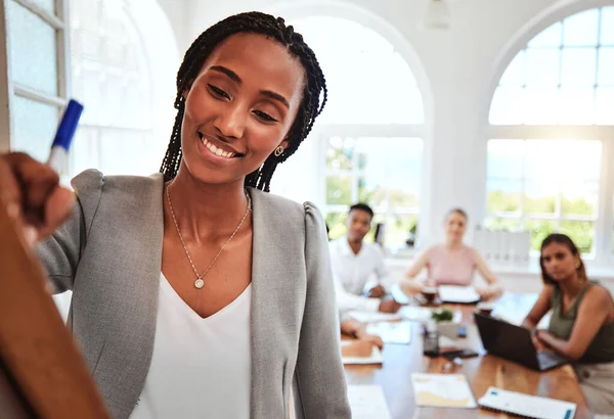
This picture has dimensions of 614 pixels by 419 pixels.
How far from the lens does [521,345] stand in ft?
7.45

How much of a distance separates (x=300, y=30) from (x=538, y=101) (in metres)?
2.41

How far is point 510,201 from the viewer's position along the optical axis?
201 inches

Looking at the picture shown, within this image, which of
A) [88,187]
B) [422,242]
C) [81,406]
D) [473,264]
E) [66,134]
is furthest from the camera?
[422,242]

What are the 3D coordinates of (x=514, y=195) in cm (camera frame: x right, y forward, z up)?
(204, 511, 14)

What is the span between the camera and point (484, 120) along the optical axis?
496 cm

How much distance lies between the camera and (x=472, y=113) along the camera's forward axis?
15.6 feet

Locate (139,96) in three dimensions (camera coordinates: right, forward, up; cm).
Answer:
(-133, 413, 90)

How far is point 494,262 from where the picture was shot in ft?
16.3

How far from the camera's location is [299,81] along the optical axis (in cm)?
89

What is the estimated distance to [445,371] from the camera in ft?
7.28

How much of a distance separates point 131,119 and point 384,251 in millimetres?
2660

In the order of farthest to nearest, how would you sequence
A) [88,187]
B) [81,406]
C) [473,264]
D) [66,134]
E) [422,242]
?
[422,242], [473,264], [88,187], [66,134], [81,406]

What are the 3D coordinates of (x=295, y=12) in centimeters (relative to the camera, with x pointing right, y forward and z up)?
(-11, 490, 186)

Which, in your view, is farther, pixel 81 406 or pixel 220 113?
pixel 220 113

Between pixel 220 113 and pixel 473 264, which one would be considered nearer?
pixel 220 113

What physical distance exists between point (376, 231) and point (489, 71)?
5.93 ft

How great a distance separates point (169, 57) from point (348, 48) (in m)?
1.76

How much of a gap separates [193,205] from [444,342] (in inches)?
76.4

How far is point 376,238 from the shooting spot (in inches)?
200

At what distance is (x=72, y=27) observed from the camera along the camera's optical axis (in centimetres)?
302

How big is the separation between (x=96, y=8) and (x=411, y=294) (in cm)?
284

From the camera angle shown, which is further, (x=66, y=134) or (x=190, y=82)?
(x=190, y=82)
